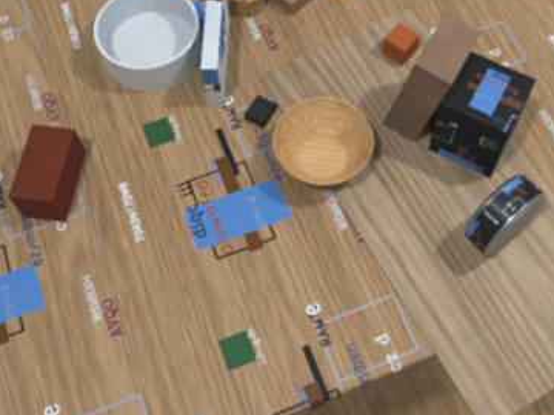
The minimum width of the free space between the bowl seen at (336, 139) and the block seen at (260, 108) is 0.03 m.
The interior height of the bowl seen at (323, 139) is 0.04 m.
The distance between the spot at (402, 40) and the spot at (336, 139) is 0.14 m.
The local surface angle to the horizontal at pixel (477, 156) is 90 degrees.
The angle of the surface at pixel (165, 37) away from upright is 90 degrees.
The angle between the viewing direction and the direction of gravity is 25 degrees.
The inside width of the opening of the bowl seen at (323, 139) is 0.10 m.
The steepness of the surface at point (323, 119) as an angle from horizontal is 52 degrees.
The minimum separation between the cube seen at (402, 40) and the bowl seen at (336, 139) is 0.10 m.
